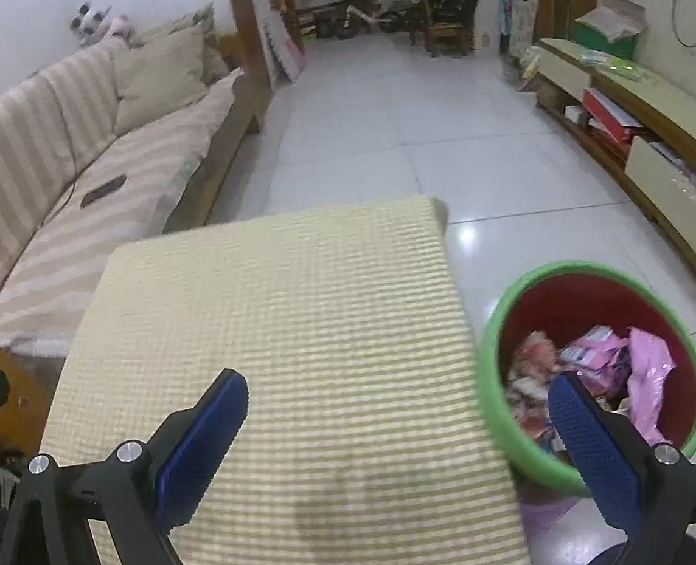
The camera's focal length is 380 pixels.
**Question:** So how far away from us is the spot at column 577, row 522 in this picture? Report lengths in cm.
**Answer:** The camera is 51.8 cm from the spot at column 577, row 522.

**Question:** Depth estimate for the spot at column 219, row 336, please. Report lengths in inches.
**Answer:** 16.2 in from the camera.

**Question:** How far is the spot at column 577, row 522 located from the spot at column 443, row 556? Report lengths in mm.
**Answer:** It comes to 541 mm.

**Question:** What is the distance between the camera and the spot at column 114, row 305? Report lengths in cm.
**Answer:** Estimated at 48.0 cm.

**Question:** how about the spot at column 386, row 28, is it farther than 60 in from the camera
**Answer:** yep

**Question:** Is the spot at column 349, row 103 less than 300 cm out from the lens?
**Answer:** yep

